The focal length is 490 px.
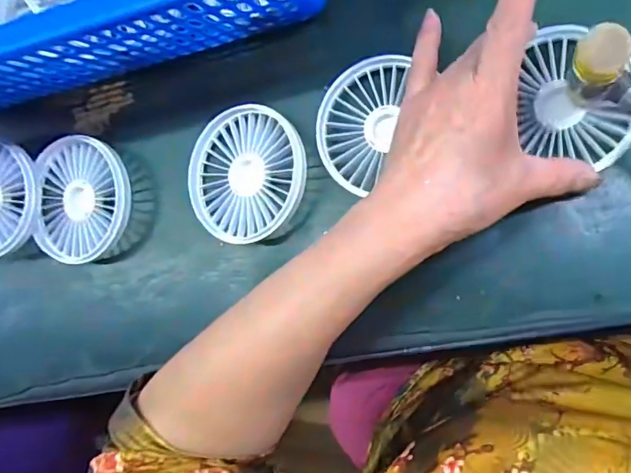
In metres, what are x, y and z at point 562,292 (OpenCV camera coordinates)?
(0.151, 0.034, 0.276)

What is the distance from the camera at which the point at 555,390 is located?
262 millimetres

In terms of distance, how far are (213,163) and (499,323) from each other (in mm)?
226

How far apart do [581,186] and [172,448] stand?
266 mm

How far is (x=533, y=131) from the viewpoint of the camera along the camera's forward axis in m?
0.279

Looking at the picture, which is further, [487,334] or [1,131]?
[1,131]

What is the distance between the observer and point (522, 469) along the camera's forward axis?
7.69 inches

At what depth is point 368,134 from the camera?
30.9 cm

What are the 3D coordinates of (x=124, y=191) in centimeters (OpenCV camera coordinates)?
(-12.9, -3.0, 36.4)

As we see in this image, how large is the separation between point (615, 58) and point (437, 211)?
0.109 m

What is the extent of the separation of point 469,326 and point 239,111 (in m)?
0.208

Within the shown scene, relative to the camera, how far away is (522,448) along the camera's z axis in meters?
0.204

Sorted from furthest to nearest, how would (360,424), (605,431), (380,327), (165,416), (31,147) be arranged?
(360,424) > (31,147) > (380,327) > (165,416) > (605,431)

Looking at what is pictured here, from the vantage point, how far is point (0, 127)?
415 mm

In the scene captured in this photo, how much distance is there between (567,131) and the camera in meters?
0.273

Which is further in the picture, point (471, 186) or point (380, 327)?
point (380, 327)

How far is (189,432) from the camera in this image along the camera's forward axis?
26.8 cm

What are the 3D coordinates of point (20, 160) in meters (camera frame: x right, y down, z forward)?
(-0.205, -0.053, 0.386)

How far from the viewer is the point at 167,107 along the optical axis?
0.390 meters

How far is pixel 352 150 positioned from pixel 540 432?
0.200 metres

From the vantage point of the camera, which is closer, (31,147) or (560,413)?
(560,413)

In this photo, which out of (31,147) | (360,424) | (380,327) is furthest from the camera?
(360,424)
